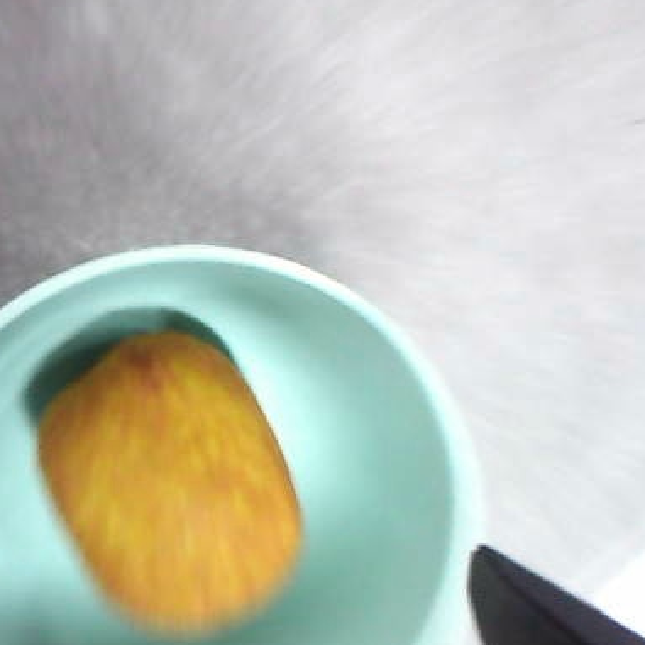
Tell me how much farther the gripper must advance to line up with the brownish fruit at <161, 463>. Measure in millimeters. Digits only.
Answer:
45
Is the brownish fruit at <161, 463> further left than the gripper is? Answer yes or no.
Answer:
Yes
